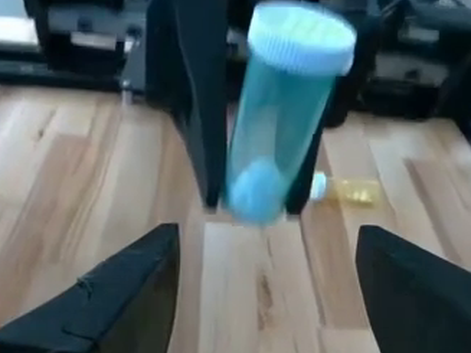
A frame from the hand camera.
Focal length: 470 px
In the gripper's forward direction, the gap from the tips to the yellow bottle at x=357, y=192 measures 13 inches.
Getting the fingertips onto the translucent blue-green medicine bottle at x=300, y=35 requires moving 0 inches to the right, 2 inches up and 1 inch forward.
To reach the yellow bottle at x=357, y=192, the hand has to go right.
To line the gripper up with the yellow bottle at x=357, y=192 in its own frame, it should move 4 inches to the right and 5 inches down.
